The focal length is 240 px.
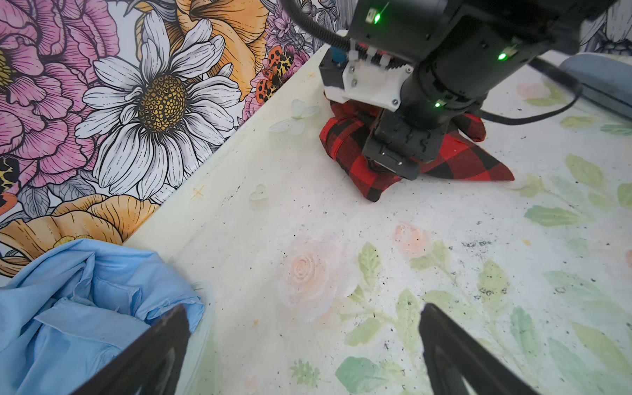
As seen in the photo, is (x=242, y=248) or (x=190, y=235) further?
(x=190, y=235)

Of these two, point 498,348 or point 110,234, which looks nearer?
point 498,348

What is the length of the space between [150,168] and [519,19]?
54.7 cm

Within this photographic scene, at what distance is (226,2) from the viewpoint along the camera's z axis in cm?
43.4

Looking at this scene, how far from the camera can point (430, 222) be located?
13.14 inches

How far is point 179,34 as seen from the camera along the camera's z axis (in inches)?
15.66

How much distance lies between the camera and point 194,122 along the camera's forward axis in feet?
1.575

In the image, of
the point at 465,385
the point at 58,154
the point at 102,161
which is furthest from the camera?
the point at 102,161

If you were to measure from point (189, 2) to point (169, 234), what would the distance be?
1.274 feet

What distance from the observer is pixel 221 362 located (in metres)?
0.303

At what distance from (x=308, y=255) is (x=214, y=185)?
0.250 meters

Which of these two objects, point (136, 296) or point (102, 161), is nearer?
point (136, 296)

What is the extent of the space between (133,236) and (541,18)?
1.960 ft

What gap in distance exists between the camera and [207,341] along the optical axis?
1.050ft

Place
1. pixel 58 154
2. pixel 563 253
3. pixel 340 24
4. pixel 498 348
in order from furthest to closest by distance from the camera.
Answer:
pixel 340 24 > pixel 58 154 > pixel 563 253 > pixel 498 348

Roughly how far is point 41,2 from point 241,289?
0.433 m

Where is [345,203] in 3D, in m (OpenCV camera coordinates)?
(0.045, 0.008, 0.380)

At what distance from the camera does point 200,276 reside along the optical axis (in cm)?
37.2

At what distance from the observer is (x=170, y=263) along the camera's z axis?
1.300 feet

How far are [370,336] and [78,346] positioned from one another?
1.100ft

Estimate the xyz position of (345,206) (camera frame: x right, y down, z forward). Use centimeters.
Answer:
(4.5, 1.2, 37.7)

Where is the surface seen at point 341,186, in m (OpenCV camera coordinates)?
(0.040, -0.018, 0.399)

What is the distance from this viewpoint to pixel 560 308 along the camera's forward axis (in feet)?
0.849
